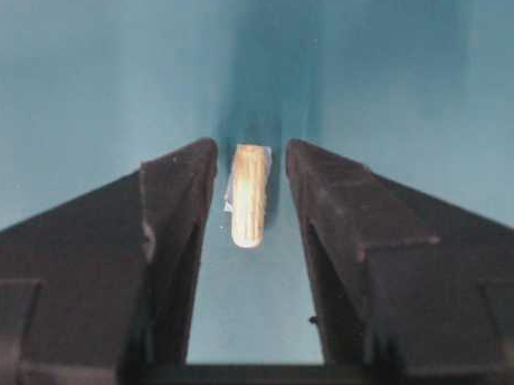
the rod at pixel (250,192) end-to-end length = 0.024m
